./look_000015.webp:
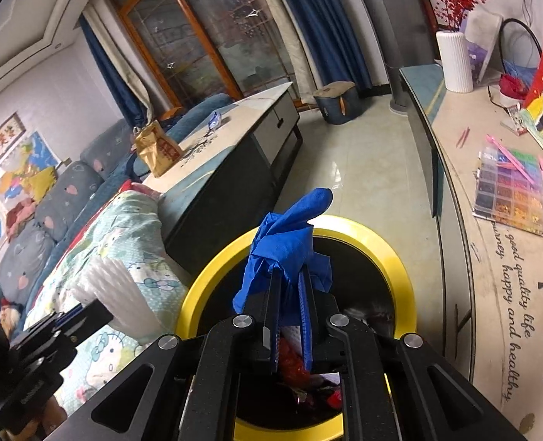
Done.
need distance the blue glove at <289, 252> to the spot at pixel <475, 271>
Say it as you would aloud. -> twenty-six centimetres
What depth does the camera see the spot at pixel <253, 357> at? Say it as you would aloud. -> seven centimetres
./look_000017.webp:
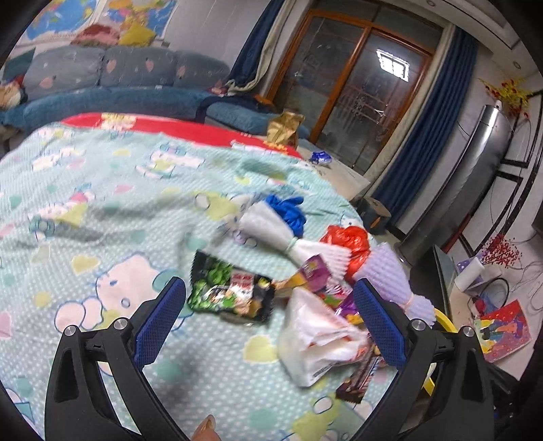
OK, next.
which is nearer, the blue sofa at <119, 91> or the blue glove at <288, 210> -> the blue glove
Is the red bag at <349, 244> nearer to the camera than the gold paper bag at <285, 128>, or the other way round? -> the red bag
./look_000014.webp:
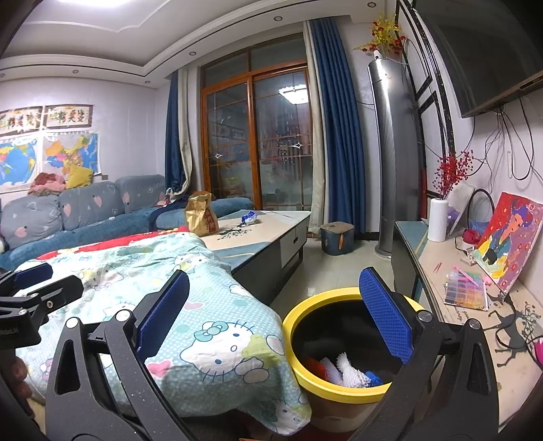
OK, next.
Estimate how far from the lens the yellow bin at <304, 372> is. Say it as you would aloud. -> twenty-one centimetres
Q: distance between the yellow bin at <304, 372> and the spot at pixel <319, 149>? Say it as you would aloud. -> two hundred three centimetres
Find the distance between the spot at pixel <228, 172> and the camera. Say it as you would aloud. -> two hundred eighty-nine centimetres
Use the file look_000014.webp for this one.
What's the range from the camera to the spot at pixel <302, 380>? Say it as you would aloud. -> twenty centimetres
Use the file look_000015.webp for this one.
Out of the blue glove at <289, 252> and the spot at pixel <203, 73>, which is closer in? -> the blue glove at <289, 252>
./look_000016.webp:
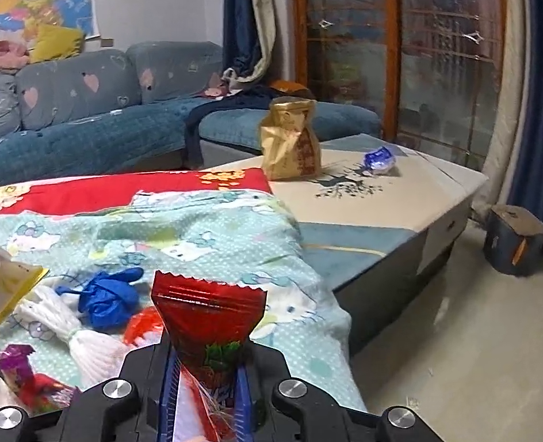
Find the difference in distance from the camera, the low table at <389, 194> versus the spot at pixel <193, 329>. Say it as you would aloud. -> ninety-six centimetres
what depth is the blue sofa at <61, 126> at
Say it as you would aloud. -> one hundred ninety-seven centimetres
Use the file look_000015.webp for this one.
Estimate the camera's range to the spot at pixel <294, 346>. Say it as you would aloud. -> thirty-four centimetres
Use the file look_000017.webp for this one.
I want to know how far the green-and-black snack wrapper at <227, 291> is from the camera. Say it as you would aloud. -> seventeen centimetres
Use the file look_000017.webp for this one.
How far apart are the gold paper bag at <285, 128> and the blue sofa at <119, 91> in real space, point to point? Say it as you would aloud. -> one hundred fifty-three centimetres
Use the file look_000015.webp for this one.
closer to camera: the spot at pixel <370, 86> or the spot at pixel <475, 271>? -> the spot at pixel <475, 271>
